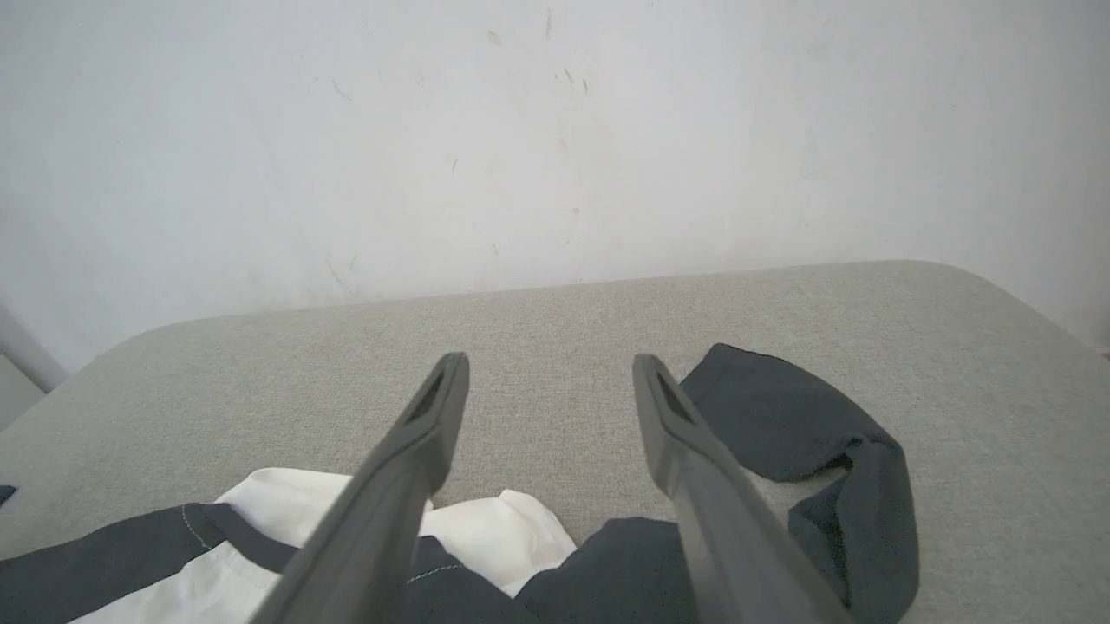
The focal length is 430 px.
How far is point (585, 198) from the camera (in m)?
0.58
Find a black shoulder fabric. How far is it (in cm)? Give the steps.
Pixel: (792, 427)
Edges: (739, 349), (918, 586)
Span in pixels = sqrt((918 - 739)^2 + (586 - 349)^2) = 297 px
Real span: about 17.5 cm
Distance = focal length * real span / span in pixels = 430 * 17.5 / 297 = 25.3 cm
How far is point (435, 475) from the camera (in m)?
0.09
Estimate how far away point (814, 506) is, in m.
0.22
